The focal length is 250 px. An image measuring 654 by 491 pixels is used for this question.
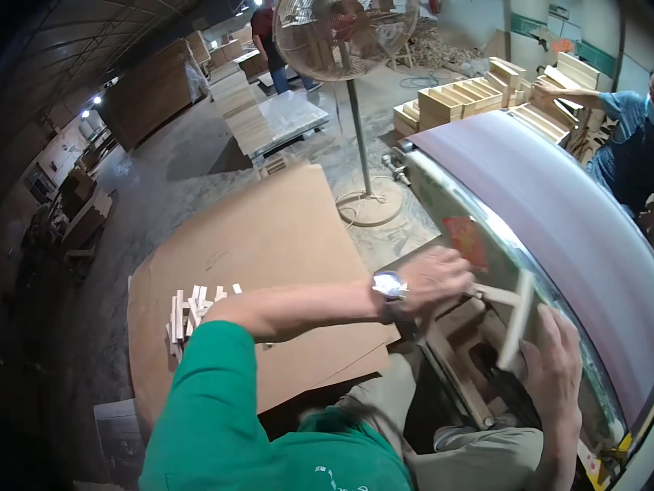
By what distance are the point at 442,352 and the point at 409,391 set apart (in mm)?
132

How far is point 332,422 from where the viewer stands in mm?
424

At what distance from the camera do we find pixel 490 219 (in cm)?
44.2

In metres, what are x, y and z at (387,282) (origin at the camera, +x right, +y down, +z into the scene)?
(0.073, 0.045, 0.296)

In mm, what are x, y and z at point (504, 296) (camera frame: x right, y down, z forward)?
(253, 72, 290)

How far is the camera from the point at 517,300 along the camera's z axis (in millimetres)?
280

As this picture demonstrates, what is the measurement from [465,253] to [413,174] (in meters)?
0.247

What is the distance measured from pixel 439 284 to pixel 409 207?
4.004 ft

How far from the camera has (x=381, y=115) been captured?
2.114m

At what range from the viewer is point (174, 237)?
107.5 cm

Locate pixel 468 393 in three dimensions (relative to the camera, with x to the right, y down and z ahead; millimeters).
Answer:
(320, 341, 435)

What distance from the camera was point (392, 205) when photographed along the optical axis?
1456 millimetres

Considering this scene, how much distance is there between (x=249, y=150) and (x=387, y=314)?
6.486 ft

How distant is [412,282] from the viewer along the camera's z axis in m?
0.296

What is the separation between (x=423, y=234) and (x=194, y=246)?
1.123 metres

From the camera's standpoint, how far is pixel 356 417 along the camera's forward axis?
43.1cm

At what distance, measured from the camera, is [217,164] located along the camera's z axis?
2.361m
